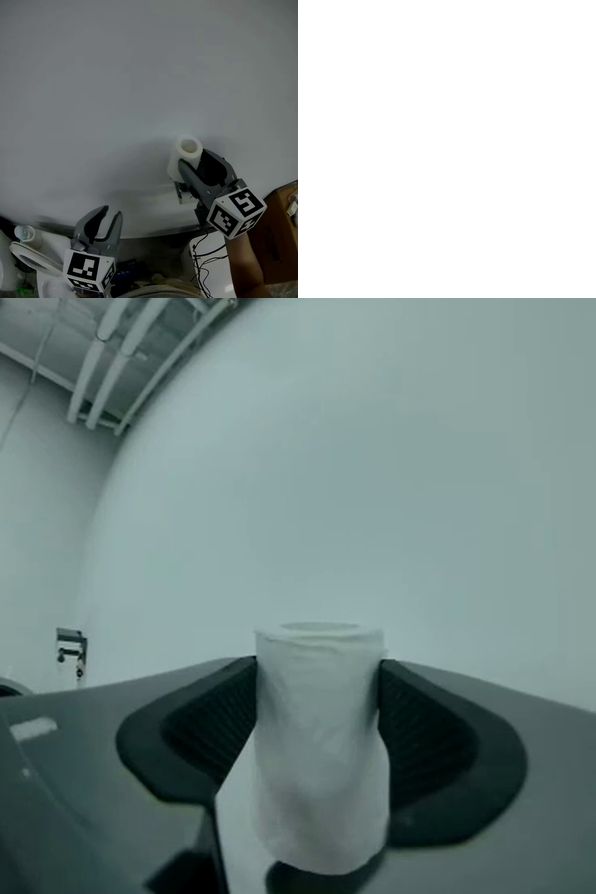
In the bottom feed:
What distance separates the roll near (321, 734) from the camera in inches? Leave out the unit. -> 3.7
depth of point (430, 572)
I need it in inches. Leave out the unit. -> 4.8
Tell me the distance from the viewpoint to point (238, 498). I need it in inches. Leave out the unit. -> 9.5
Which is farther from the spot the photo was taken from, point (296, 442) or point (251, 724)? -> point (296, 442)
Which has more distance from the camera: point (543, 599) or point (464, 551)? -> point (464, 551)
